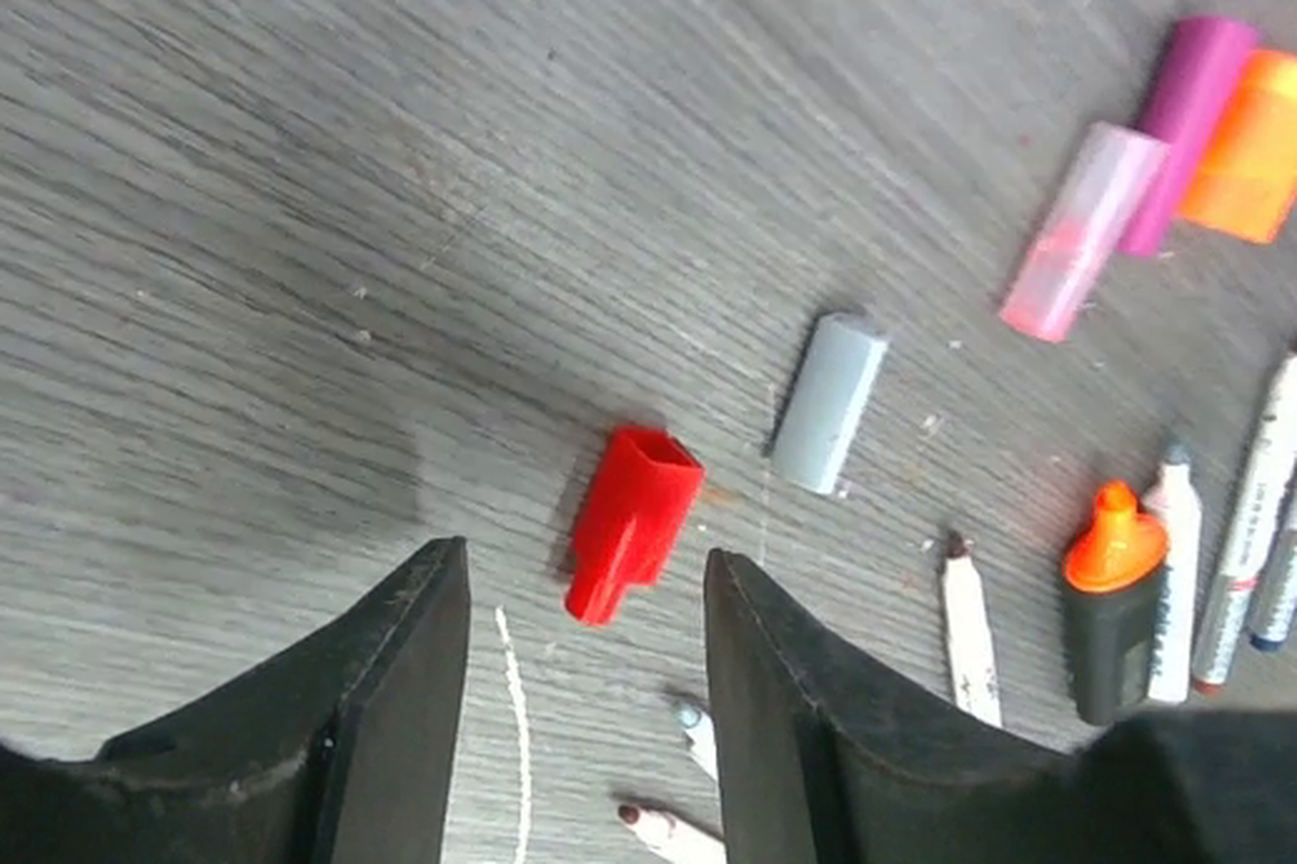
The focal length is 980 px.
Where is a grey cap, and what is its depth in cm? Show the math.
Position in the image: (842, 356)
Edge pixels: (797, 482), (859, 316)
Span in pixels = √((859 − 797)² + (482 − 316)²) = 177 px
Actual span ≈ 3.1 cm
Distance = focal length × actual span ÷ span in pixels = 980 × 3.1 ÷ 177 = 17.2 cm
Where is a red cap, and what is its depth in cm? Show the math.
Position in the image: (649, 477)
Edge pixels: (584, 619), (668, 434)
Span in pixels = √((668 − 584)² + (619 − 434)²) = 203 px
Actual span ≈ 3.5 cm
Distance = focal length × actual span ÷ span in pixels = 980 × 3.5 ÷ 203 = 16.9 cm
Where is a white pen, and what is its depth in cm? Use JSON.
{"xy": [1273, 462], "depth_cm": 25.3}
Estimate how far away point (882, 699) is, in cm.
8.8
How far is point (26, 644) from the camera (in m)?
0.137
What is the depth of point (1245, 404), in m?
0.248
